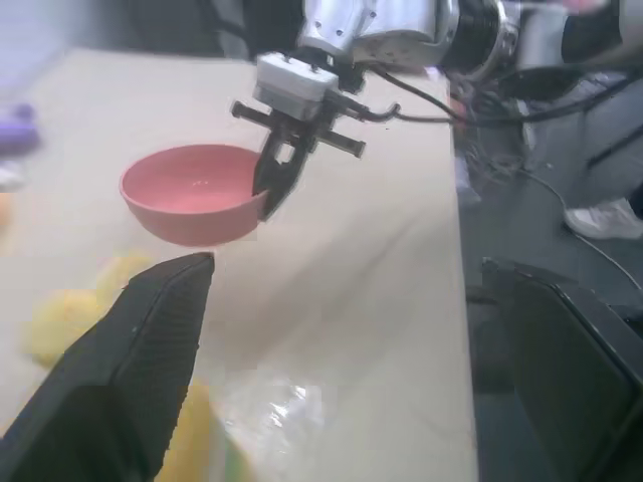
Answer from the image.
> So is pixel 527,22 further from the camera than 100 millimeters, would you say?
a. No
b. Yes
b
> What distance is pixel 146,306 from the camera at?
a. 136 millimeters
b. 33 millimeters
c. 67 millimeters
c
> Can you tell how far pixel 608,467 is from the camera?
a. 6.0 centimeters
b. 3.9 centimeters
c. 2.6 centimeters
a
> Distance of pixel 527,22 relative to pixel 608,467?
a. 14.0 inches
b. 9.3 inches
a
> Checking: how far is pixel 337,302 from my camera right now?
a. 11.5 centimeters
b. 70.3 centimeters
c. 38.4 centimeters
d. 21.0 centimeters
c
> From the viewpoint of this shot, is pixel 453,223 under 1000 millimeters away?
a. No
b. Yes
b
